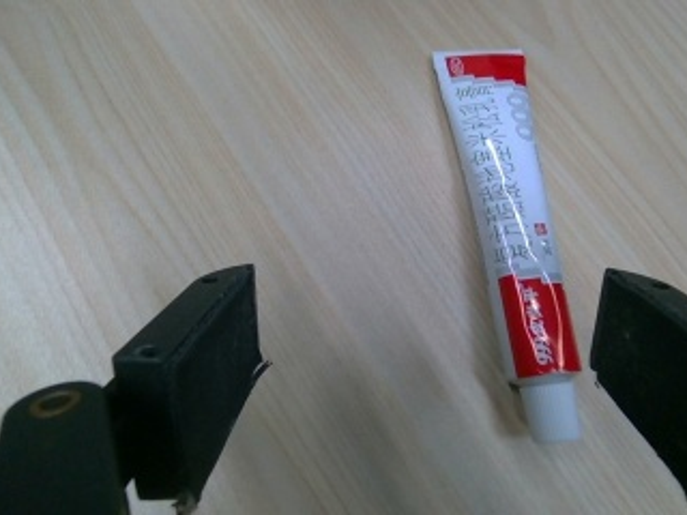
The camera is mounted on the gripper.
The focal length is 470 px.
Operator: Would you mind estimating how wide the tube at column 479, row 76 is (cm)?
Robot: 2.1 centimeters
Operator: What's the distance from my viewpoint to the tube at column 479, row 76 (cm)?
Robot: 16.6 centimeters
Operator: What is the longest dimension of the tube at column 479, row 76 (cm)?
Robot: 13.3 centimeters
